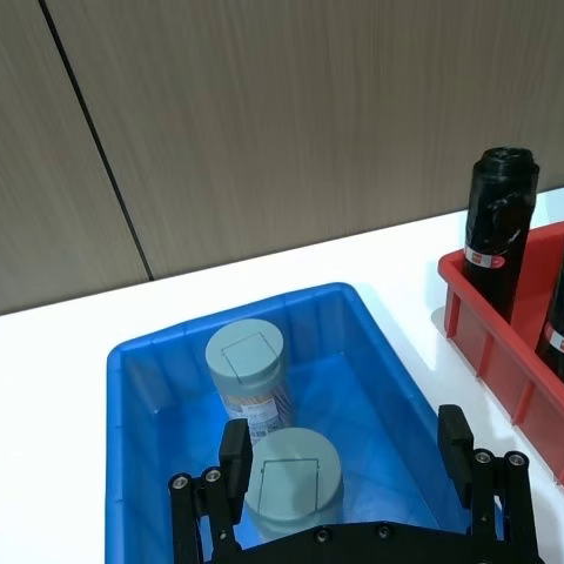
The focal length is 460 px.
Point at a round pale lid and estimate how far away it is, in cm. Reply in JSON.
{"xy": [295, 476], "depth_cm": 20.6}
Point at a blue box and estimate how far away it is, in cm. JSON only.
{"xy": [355, 394], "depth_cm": 33.9}
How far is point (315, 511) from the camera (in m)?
0.194
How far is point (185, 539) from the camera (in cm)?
13.8
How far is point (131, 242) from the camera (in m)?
0.446
